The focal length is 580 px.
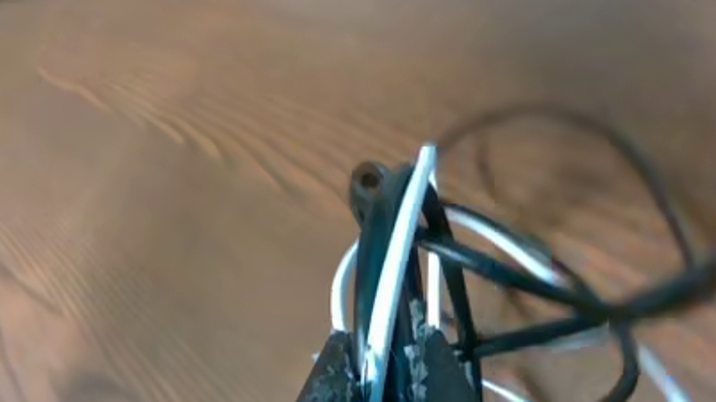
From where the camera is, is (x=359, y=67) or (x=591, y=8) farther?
(x=359, y=67)

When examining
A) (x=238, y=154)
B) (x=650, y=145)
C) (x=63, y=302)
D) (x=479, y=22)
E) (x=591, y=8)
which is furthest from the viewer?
(x=63, y=302)

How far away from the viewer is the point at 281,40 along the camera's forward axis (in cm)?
52.3

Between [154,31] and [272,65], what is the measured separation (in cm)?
22.2

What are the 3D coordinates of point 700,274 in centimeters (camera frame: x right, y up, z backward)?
(16.3, -3.5, -27.0)

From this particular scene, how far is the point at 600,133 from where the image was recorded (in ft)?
1.068

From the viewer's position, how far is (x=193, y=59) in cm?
58.5

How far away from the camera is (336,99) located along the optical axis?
0.451 meters

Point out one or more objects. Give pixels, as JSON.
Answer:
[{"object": "white cable", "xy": [399, 258]}]

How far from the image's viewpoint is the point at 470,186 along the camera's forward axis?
1.168ft

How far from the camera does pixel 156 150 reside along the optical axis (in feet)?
1.800

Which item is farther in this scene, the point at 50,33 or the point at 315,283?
the point at 50,33

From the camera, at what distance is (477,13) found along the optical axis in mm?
413

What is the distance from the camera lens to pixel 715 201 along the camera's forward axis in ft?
0.916

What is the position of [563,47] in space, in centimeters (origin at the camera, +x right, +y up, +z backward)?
(13.1, 9.8, -36.2)

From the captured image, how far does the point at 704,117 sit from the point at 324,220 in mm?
240

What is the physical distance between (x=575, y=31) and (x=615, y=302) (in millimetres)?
177

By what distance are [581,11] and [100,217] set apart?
0.448 meters
